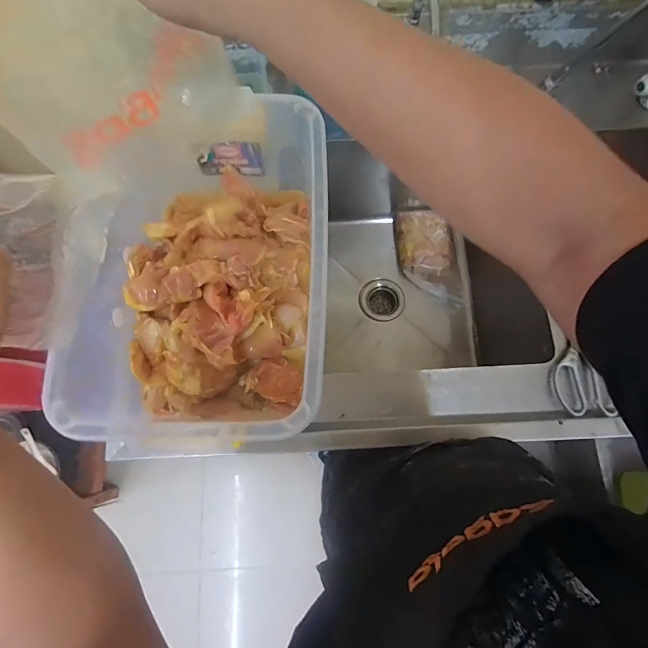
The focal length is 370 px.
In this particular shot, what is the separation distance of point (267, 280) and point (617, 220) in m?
0.424

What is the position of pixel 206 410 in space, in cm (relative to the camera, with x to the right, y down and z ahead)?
(-15.9, 11.7, 50.7)

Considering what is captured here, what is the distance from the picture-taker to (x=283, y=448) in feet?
1.824

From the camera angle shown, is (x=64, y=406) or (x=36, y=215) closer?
(x=36, y=215)

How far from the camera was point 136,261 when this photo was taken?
50.4cm

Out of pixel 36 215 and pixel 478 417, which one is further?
pixel 478 417

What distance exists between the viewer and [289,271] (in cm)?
55.1

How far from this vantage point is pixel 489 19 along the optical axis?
0.671 metres

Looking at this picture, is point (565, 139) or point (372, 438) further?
point (372, 438)

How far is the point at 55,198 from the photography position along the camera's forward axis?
32.0 centimetres

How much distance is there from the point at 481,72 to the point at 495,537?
281mm

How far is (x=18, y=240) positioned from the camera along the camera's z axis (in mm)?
309

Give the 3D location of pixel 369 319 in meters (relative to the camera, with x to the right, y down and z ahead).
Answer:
(0.117, -0.011, 0.957)

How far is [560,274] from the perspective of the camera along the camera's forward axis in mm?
215

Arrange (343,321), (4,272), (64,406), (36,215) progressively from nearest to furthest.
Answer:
(4,272) < (36,215) < (64,406) < (343,321)

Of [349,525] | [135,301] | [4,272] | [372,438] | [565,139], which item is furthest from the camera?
[372,438]

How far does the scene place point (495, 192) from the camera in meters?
0.216

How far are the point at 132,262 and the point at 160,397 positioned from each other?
0.612 feet

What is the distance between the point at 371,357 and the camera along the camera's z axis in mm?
913

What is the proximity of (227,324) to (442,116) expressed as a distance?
1.156 ft

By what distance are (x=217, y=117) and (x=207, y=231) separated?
0.264 meters

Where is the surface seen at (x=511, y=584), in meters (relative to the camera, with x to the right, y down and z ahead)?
(0.107, 0.148, 0.213)

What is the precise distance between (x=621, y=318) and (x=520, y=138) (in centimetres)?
10.9
